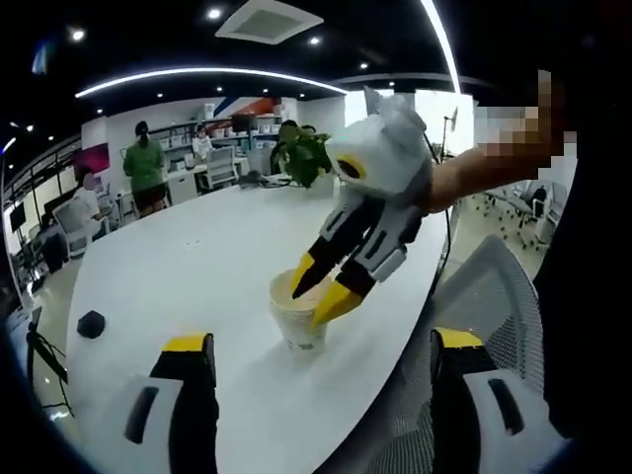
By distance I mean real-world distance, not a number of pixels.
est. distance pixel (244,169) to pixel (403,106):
333.5 cm
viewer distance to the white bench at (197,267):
44.4 cm
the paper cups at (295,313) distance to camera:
20.3 cm
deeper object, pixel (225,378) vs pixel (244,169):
pixel (244,169)
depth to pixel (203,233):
61.1 cm
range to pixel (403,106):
12.2 cm
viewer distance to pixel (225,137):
461.7 cm
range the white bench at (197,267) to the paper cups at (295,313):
36.5 cm
